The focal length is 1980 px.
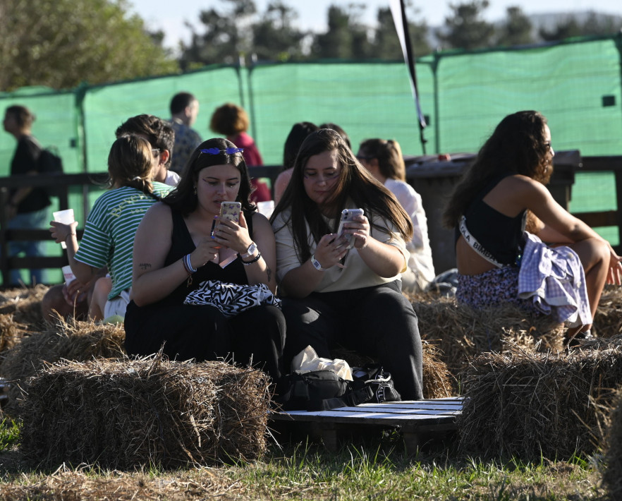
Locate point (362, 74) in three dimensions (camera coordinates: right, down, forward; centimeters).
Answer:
(57, -194, 2178)

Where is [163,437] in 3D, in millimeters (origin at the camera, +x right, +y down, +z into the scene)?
(-560, 710, 7508)

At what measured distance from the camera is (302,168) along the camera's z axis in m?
9.83

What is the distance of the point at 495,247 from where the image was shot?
1113 cm

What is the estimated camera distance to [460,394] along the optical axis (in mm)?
9250

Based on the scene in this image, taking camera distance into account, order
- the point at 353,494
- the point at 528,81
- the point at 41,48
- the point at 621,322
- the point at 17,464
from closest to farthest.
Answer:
the point at 353,494, the point at 17,464, the point at 621,322, the point at 528,81, the point at 41,48

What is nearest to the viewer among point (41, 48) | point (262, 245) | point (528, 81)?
point (262, 245)

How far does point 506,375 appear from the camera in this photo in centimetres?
759

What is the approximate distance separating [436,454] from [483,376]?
40 centimetres

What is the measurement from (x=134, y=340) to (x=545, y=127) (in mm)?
3249

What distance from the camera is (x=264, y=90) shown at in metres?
22.4

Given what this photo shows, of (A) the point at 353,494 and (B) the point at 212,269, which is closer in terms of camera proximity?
(A) the point at 353,494

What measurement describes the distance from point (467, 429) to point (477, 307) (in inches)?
148

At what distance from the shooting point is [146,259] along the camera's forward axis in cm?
894

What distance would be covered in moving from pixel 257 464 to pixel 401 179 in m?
6.38

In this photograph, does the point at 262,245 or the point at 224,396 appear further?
the point at 262,245

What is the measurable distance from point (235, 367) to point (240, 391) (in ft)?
0.51

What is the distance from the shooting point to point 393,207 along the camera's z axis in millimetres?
9804

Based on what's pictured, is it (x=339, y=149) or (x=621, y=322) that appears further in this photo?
(x=621, y=322)

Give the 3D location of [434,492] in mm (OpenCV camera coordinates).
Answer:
(412, 804, 6594)

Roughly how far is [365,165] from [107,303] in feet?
10.8

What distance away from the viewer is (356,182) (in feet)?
32.4

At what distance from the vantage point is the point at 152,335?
343 inches
